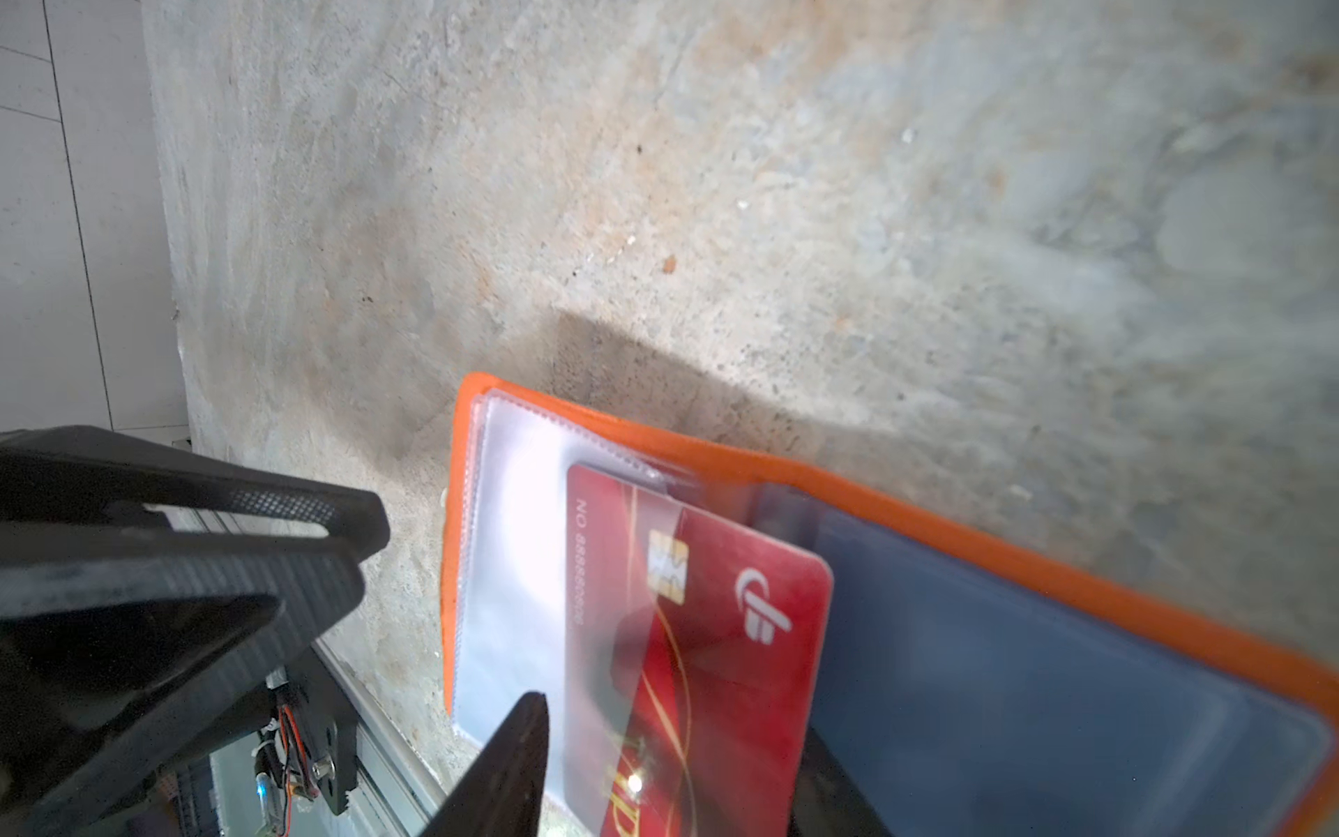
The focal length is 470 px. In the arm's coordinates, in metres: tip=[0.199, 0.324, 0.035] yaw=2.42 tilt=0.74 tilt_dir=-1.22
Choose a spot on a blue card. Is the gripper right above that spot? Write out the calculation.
Blue card: pixel (1014, 688)
Spot straight below the gripper: (640, 720)
Offset right in the picture ≈ 0.057 m
Offset up in the picture ≈ 0.021 m
Picture right, in the arm's axes = (cos(yaw), sin(yaw)) = (cos(2.42), sin(2.42)) = (-0.751, 0.661)
Picture up, in the arm's axes = (-sin(yaw), cos(yaw)) = (-0.661, -0.751)
Move = offset right × picture right + offset up × picture up = 0.057 × (-0.751, 0.661) + 0.021 × (-0.661, -0.751) = (-0.057, 0.022) m
Target = tip + move = (0.199, 0.324) + (-0.057, 0.022) = (0.142, 0.346) m
Distance to move = √((-0.057)² + 0.022²) = 0.061 m
Lined up (within 0.02 m)? 0.061 ≥ 0.02, so no
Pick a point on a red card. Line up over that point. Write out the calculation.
Red card: pixel (725, 615)
Spot straight below the gripper: (640, 720)
Offset right in the picture ≈ 0.021 m
Offset up in the picture ≈ 0.029 m
Picture right, in the arm's axes = (cos(yaw), sin(yaw)) = (cos(2.42), sin(2.42)) = (-0.751, 0.661)
Picture up, in the arm's axes = (-sin(yaw), cos(yaw)) = (-0.661, -0.751)
Move = offset right × picture right + offset up × picture up = 0.021 × (-0.751, 0.661) + 0.029 × (-0.661, -0.751) = (-0.035, -0.008) m
Target = tip + move = (0.199, 0.324) + (-0.035, -0.008) = (0.164, 0.316) m
Distance to move = √((-0.035)² + (-0.008)²) = 0.036 m
Already lined up (within 0.02 m)? 0.036 ≥ 0.02, so no
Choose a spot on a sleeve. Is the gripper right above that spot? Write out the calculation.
Sleeve: pixel (522, 544)
Spot straight below the gripper: (640, 720)
Offset right in the picture ≈ -0.029 m
Offset up in the picture ≈ 0.030 m
Picture right, in the arm's axes = (cos(yaw), sin(yaw)) = (cos(2.42), sin(2.42)) = (-0.751, 0.661)
Picture up, in the arm's axes = (-sin(yaw), cos(yaw)) = (-0.661, -0.751)
Move = offset right × picture right + offset up × picture up = -0.029 × (-0.751, 0.661) + 0.030 × (-0.661, -0.751) = (0.002, -0.042) m
Target = tip + move = (0.199, 0.324) + (0.002, -0.042) = (0.201, 0.282) m
Distance to move = √(0.002² + (-0.042)²) = 0.042 m
Lined up (within 0.02 m)? 0.042 ≥ 0.02, so no
